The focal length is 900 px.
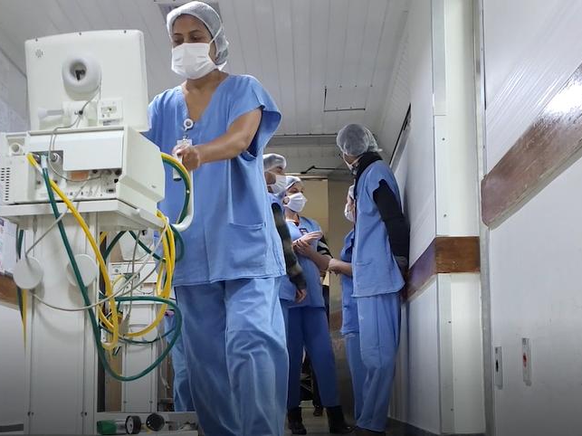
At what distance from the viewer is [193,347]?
2.63 meters

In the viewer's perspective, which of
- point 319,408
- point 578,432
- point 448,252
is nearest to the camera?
point 578,432

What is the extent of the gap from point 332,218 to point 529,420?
6.01 meters

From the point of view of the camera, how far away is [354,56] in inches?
212

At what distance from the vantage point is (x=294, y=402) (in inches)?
179

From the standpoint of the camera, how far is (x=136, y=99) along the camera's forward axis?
2.04m

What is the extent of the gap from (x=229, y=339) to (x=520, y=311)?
2.55ft

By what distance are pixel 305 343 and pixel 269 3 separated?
1767 millimetres

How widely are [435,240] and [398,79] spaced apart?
2624mm

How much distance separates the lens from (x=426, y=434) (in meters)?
3.56

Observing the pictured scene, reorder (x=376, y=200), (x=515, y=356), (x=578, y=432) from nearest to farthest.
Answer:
(x=578, y=432) < (x=515, y=356) < (x=376, y=200)

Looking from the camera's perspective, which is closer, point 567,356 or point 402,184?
point 567,356

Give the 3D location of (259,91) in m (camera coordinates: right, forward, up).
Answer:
(-0.09, 2.67, 0.37)

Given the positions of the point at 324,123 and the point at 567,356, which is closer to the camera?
the point at 567,356

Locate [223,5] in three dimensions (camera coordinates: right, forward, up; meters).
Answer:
(-0.34, 4.51, 1.06)

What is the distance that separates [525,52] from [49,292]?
4.33ft

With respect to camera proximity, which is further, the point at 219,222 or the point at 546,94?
the point at 219,222

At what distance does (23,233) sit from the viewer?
2000 millimetres

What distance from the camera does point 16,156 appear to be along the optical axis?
191 centimetres

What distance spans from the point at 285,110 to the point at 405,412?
2.77 metres

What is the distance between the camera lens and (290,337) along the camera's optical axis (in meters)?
4.74

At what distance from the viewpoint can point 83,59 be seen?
2032 mm

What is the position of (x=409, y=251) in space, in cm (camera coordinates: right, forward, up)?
(53, 409, -15)
